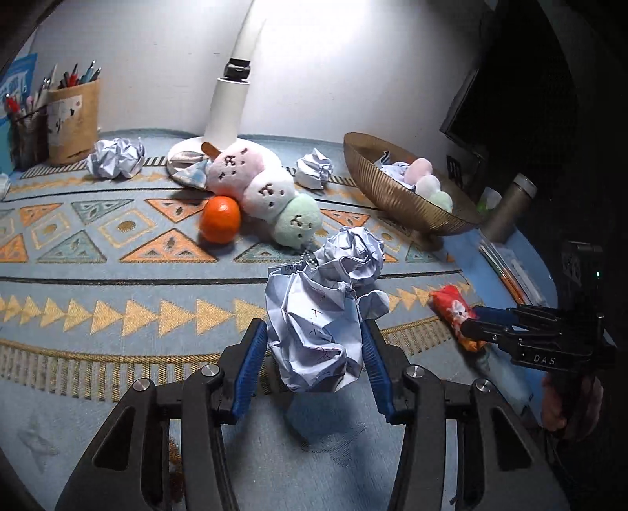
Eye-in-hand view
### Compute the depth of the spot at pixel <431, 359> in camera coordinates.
0.188 meters from the camera.

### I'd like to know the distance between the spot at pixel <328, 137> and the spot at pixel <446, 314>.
That's roughly 0.365 meters.

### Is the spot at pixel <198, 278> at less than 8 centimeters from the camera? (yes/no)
No

